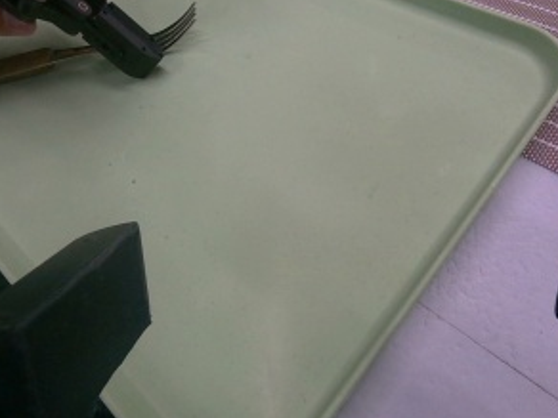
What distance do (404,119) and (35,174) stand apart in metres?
0.21

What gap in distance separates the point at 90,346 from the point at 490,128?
0.20m

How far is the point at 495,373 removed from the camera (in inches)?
5.93

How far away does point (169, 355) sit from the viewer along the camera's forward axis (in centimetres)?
18.0

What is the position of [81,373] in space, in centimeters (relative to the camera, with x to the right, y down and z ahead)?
(-3.2, 2.7, 7.0)

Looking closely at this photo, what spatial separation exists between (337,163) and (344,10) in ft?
0.38

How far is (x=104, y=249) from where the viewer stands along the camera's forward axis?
7.9cm

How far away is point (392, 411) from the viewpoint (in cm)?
15.3

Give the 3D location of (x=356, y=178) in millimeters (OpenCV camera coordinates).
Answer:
(38, -15, 202)

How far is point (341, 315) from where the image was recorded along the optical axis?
17.2 centimetres

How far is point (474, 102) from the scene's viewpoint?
0.21 meters

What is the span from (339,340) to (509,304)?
0.07 meters

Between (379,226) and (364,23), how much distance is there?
5.45 inches

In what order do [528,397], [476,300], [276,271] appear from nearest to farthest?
[528,397], [476,300], [276,271]

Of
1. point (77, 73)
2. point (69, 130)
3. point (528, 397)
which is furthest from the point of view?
point (77, 73)

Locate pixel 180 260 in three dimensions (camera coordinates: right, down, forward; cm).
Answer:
(-4.6, 2.5, 20.2)

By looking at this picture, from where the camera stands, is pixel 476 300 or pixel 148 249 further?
pixel 148 249

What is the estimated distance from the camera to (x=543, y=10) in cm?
23.1

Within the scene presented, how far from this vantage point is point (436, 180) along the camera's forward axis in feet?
0.63

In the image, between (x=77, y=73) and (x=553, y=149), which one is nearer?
(x=553, y=149)

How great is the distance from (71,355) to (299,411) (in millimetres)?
112

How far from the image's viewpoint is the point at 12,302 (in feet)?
0.21

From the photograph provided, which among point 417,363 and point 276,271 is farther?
point 276,271
